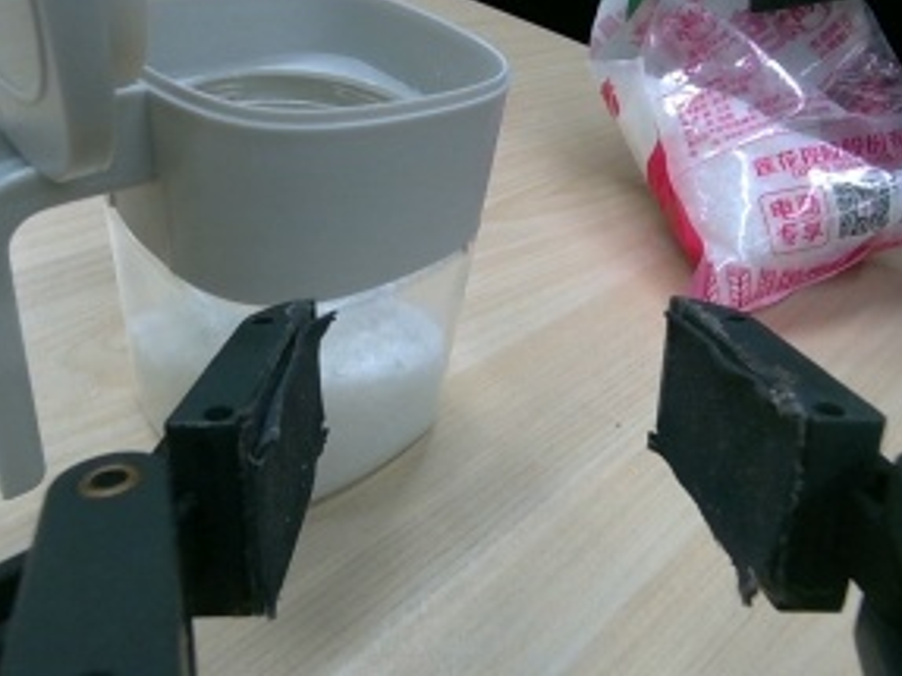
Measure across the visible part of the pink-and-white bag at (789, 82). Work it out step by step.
Real span ≈ 11.3 cm
Endpoints: (636, 153), (885, 39)
Span in pixels = √((885 - 636)² + (153 - 39)²) = 274 px
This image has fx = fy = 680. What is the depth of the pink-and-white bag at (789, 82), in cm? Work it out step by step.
Distance from the camera = focal length · real span / span in pixels = 680 · 11.3 / 274 = 28.0 cm
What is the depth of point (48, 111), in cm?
8.4
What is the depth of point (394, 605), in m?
0.15
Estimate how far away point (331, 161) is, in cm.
11.1
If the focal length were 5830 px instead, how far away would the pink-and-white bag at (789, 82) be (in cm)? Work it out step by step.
Distance from the camera = focal length · real span / span in pixels = 5830 · 11.3 / 274 = 240.4 cm
